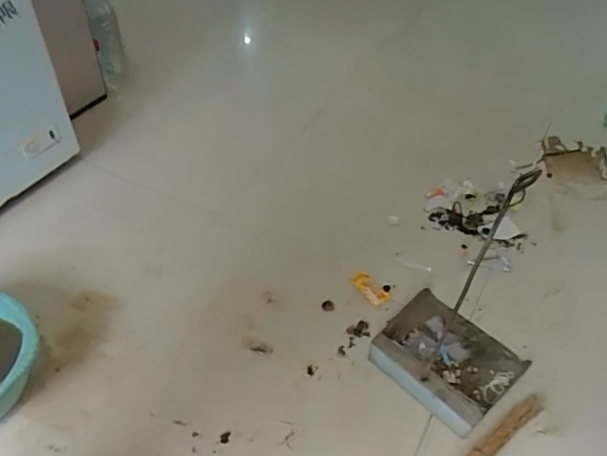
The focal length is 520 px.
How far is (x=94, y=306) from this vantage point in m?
1.301

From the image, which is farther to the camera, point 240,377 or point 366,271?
point 366,271

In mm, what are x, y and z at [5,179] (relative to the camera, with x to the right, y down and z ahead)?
(-761, -123, 1340)

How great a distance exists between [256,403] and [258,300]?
275 millimetres

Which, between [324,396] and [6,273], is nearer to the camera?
[324,396]

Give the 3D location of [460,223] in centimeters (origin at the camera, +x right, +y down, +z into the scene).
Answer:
(45.3, -1.4, 150.7)

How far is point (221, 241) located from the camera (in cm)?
147.9

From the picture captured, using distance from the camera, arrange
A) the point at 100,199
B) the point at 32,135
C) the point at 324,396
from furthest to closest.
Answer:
the point at 100,199, the point at 32,135, the point at 324,396

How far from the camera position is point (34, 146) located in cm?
135.9

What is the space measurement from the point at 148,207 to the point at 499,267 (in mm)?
1002

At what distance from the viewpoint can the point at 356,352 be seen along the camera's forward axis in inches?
49.98

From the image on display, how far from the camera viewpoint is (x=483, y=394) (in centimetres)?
118.0

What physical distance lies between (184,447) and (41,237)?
0.708 m

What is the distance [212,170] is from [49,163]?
46.6 cm

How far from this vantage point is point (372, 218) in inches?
59.62

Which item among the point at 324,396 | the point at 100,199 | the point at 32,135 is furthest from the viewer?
the point at 100,199

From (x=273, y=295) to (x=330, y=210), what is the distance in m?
0.329

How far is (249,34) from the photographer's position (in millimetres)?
2404

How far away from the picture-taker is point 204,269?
1.424m

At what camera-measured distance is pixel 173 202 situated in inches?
60.54

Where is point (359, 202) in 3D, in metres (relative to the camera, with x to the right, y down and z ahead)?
(0.169, -0.076, 1.569)

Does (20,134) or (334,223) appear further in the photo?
(334,223)

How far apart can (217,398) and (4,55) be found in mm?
892
